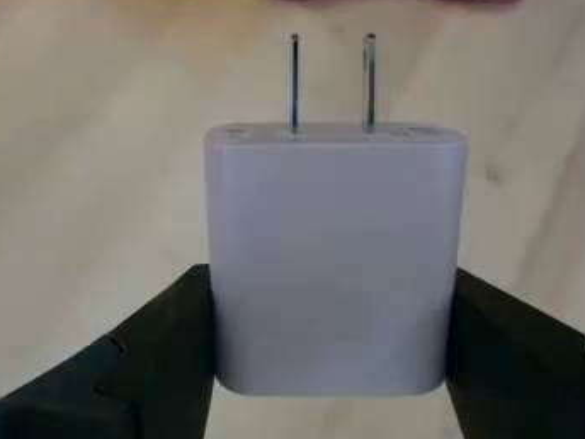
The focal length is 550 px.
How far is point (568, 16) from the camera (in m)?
0.32
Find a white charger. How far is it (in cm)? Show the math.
Location: (334, 196)
Opposite edges: (208, 216), (460, 216)
Apparent size = 460 - 208 = 252 px
Physical size ≈ 3.8 cm
Distance from the camera = focal length * physical size / apparent size = 550 * 3.8 / 252 = 8.3 cm
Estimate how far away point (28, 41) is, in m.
0.32
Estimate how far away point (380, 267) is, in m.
0.08
